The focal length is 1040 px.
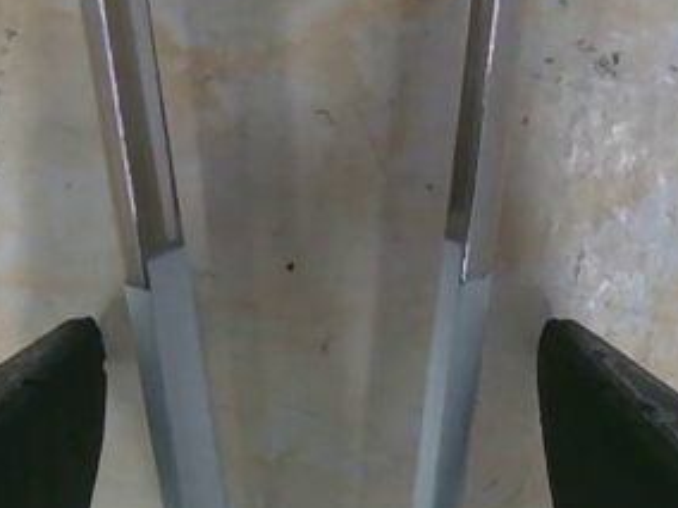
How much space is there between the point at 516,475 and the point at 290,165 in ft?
0.192

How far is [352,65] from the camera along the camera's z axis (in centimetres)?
14.5

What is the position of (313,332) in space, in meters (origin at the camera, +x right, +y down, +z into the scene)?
(-0.004, 0.012, 0.154)

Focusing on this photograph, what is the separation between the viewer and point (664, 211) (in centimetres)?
15.0

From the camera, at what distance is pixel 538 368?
0.151 m

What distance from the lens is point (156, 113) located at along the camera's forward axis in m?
0.147

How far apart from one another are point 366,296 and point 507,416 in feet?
0.093

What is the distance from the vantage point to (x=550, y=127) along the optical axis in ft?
0.482

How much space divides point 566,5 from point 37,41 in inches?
2.94

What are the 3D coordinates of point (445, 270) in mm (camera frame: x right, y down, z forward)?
(16, 2, 152)

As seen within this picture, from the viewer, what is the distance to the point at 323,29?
144mm

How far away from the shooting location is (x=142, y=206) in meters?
0.150

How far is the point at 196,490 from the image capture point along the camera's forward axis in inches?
6.27

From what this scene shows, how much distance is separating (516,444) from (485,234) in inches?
1.30

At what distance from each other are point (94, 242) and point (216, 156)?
0.072 feet

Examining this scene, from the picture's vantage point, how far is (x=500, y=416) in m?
0.157

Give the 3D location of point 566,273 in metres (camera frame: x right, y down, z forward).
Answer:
(0.033, 0.003, 0.152)

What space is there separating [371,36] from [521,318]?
0.047 m
